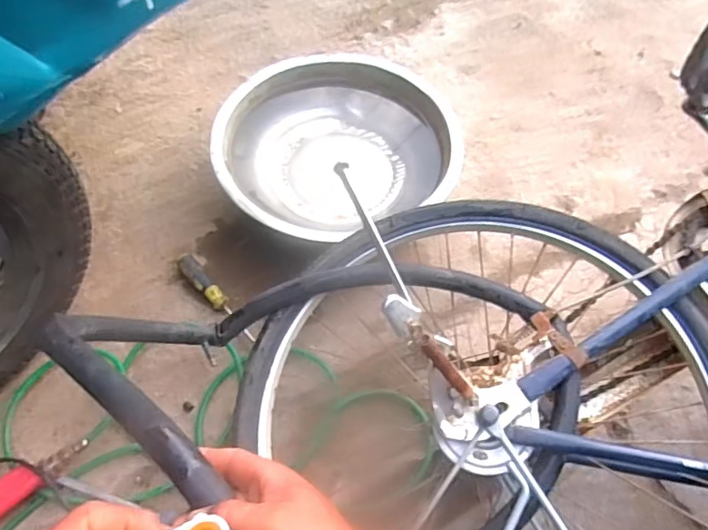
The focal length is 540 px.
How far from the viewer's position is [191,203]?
86.6 centimetres

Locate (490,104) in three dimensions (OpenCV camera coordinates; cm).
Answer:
(26.3, -30.8, 102.9)

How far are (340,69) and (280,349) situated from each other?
1.678 ft

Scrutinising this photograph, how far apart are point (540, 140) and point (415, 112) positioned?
26.5cm

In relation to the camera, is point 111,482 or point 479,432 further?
point 111,482

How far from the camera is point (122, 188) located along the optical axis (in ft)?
2.867

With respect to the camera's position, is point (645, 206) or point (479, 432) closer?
point (479, 432)

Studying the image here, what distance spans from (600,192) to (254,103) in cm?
60.9

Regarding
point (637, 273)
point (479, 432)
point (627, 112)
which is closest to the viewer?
point (479, 432)

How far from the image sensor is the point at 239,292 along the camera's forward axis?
2.624 ft

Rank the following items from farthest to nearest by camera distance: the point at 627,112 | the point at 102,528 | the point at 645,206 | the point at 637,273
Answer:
the point at 627,112
the point at 645,206
the point at 637,273
the point at 102,528

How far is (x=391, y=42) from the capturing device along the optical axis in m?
1.113

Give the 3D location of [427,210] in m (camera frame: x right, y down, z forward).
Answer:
(0.092, -0.069, 0.673)

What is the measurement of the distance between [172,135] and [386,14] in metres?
0.555

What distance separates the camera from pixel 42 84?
462 mm

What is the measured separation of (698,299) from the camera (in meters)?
0.601

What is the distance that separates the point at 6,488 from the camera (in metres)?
0.602

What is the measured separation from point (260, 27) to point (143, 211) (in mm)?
509

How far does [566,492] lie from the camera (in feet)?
2.189

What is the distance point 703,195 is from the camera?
0.697m

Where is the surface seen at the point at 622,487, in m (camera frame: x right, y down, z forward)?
(0.335, 0.278, 0.668)

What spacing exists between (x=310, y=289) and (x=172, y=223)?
0.314m

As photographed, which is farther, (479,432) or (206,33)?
(206,33)
